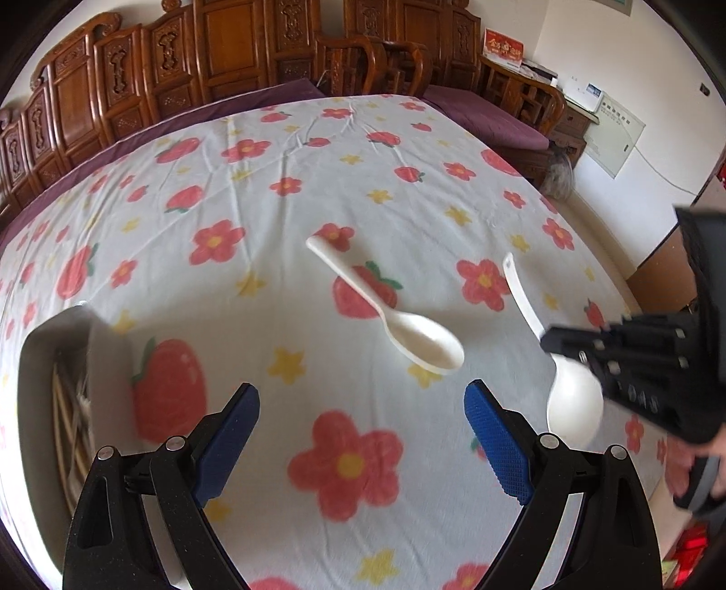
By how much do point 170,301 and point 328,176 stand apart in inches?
8.20

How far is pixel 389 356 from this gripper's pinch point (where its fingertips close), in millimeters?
60

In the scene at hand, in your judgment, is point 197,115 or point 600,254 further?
point 600,254

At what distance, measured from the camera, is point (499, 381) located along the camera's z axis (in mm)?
185

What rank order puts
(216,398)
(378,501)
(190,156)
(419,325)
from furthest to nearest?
(190,156), (419,325), (216,398), (378,501)

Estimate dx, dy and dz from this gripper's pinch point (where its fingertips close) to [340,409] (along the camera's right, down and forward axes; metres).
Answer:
(-0.014, 0.028, 0.037)

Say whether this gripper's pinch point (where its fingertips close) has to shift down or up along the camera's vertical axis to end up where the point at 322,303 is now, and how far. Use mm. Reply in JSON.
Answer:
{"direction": "up", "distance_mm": 39}

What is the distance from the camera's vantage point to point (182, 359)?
170mm

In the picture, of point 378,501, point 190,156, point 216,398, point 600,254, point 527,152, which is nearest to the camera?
point 378,501

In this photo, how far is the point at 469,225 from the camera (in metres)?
0.27

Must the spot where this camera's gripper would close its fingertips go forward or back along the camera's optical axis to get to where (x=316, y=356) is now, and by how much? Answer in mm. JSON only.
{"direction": "forward", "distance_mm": 53}

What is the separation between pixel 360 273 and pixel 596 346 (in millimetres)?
179

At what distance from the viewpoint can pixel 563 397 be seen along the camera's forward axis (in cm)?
15.3

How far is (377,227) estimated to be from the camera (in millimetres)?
249

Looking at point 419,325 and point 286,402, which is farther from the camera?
point 419,325

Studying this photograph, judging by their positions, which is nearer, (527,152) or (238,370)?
(238,370)

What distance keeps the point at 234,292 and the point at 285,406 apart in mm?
97

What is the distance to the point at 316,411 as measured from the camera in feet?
0.54

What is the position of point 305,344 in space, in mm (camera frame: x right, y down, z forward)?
(-39, 24, 187)

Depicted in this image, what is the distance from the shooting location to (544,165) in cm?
87.1

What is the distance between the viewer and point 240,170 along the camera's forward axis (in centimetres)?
28.5

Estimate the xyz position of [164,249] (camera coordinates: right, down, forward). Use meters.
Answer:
(-0.193, -0.058, 0.218)

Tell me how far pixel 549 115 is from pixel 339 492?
4.423 feet

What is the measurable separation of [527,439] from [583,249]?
0.35 m

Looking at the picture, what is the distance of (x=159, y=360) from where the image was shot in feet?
0.55

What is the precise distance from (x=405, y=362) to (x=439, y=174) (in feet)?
0.81

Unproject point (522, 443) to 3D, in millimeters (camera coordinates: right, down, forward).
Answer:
(48, 41, 68)
